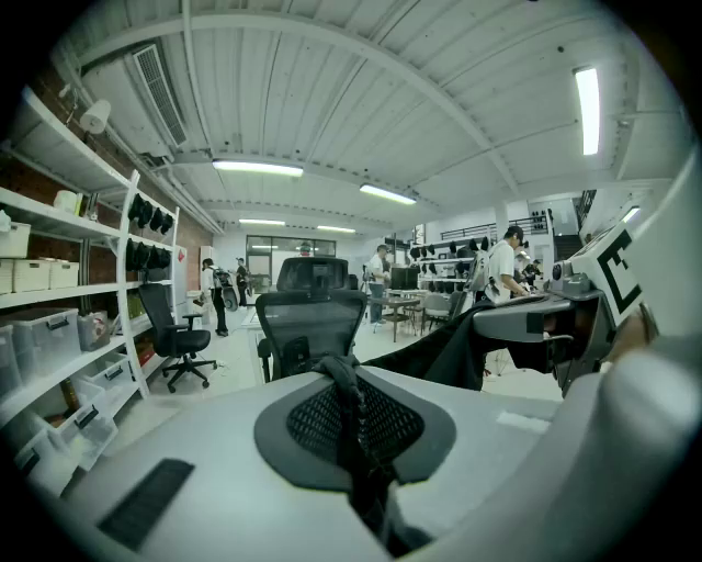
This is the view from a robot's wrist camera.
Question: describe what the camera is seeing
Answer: A fisheye view of a bright white workshop with shelves of bins on the left, black mesh chairs, a few people standing around, and dark fabric draped over something pale up close.

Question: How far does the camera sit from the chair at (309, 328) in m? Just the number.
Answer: 0.77

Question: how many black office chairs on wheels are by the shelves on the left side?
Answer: just one

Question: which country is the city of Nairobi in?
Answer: Kenya

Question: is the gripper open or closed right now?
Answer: I can't tell, the gripper's jaws aren't clearly visible in this view.

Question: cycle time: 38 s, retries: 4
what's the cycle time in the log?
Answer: 38 s

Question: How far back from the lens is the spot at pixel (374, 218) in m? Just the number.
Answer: 5.16

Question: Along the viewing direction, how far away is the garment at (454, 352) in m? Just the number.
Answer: 0.16

